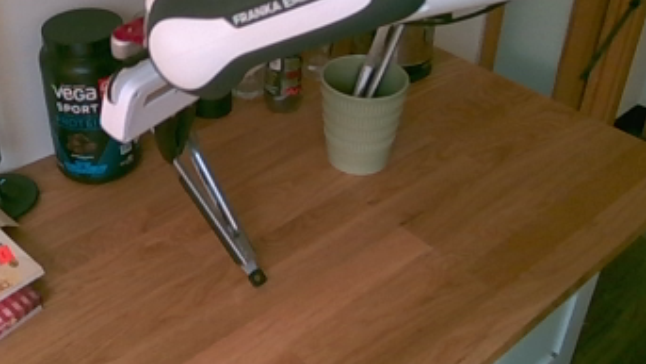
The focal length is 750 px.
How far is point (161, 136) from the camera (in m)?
0.880
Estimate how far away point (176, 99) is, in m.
0.812
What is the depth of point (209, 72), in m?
0.609
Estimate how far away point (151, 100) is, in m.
0.779
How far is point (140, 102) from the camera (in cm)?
76.2
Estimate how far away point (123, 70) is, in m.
0.739
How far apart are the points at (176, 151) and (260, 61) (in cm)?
33.0
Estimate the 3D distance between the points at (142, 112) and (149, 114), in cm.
1.5
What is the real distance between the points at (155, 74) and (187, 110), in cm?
10.9
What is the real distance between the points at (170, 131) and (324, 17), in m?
0.357
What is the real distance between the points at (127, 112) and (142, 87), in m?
0.029
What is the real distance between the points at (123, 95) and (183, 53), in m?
0.159
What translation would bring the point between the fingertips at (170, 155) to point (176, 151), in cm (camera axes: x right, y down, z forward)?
0.8, -0.6, -2.0
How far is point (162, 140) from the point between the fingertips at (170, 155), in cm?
3.4
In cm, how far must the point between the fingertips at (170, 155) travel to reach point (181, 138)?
3.7
